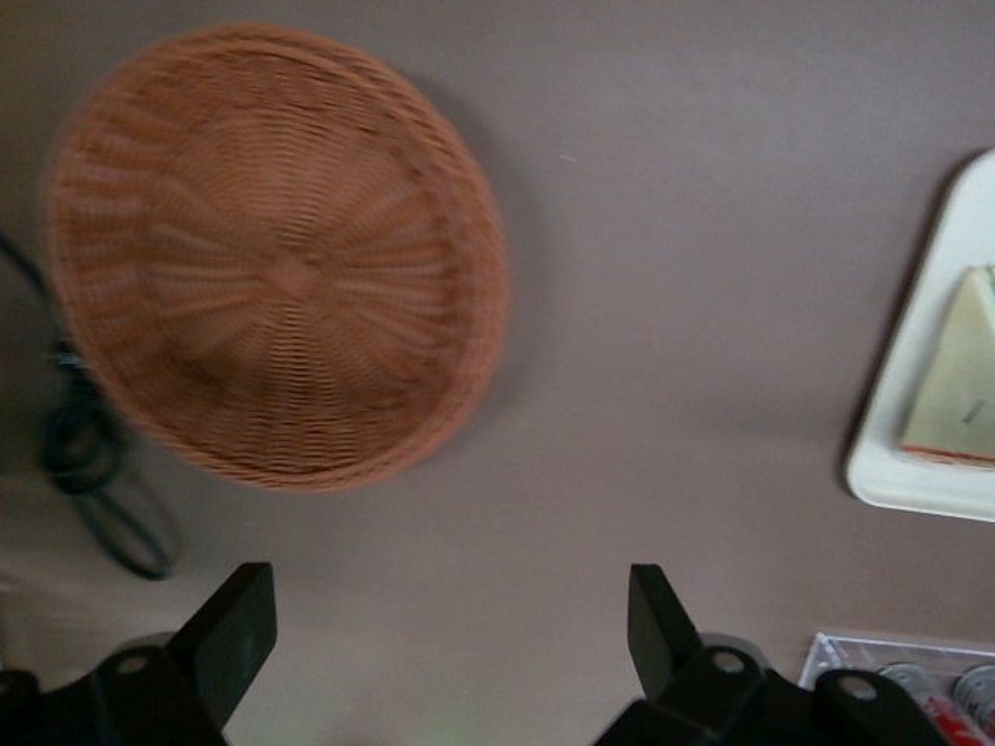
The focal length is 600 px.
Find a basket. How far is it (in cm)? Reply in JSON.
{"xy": [277, 241], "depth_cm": 41.1}
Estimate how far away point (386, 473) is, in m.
0.42
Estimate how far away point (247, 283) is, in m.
0.42
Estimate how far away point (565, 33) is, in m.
0.38
